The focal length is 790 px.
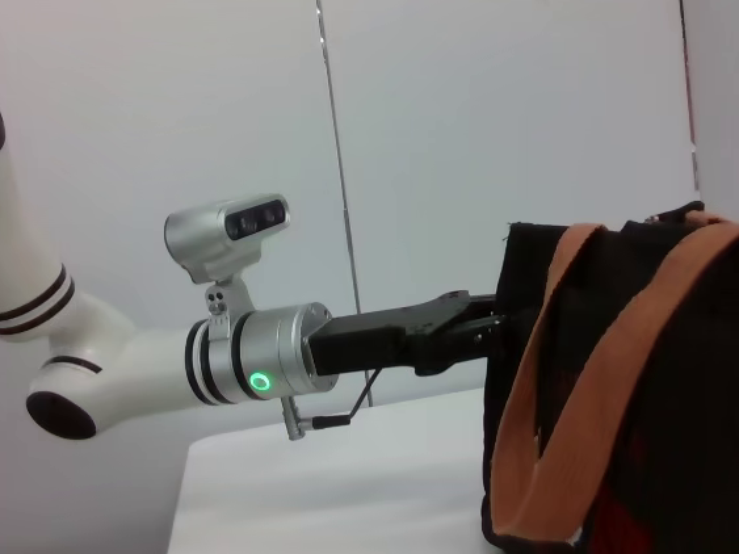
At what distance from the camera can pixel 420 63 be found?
31.27 inches

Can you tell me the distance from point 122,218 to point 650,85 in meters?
0.56

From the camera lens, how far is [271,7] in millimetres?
763

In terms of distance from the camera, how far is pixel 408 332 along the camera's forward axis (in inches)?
18.88

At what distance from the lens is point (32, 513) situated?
30.96 inches

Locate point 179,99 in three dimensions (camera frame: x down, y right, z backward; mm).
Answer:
(-169, -180, -760)

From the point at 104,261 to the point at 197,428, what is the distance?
0.612 feet

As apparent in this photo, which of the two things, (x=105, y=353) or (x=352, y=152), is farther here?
(x=352, y=152)

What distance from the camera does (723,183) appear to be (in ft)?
2.73

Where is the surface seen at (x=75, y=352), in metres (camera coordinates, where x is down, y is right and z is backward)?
(0.052, -0.202, -0.558)

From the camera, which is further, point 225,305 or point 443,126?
point 443,126

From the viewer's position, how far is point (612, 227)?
2.797 ft

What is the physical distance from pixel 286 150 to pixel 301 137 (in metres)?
0.02

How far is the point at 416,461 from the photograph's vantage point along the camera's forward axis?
70.7 centimetres

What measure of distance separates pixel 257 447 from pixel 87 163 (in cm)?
31.5

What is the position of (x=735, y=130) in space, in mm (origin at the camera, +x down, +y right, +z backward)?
(-150, 374, -807)

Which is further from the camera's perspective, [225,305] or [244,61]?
[244,61]

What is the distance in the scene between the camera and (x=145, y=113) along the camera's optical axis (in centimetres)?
75.6

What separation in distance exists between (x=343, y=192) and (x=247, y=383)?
0.32 metres

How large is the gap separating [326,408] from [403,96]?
0.33m

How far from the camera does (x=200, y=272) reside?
0.53 m
